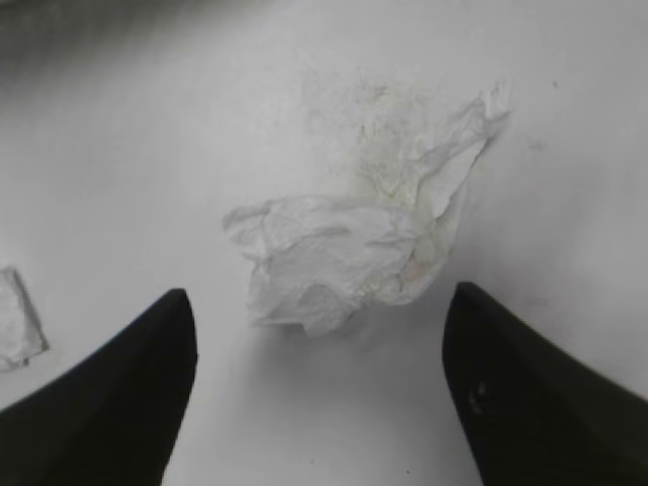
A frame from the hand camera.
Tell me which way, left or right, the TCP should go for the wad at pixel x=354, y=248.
right
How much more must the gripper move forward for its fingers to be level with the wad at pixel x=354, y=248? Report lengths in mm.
61
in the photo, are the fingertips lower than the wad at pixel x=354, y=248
yes
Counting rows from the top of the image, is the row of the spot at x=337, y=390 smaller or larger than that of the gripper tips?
larger
